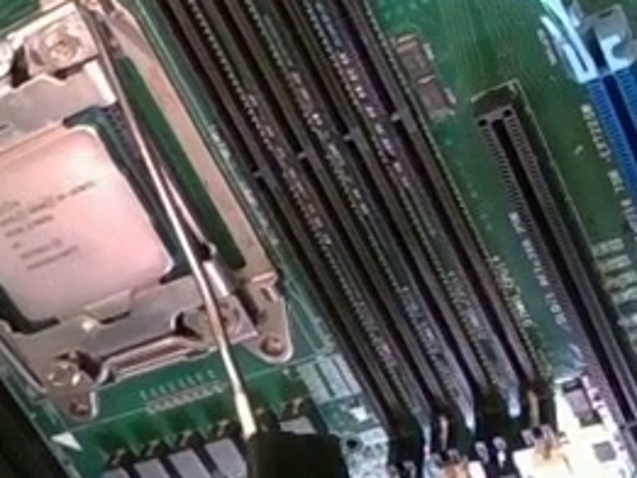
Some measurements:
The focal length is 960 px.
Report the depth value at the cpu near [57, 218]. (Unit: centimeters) 20.7
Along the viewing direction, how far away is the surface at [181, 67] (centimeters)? 19.5
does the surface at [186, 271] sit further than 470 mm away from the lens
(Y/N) N
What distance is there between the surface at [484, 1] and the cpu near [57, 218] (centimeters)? 10.0
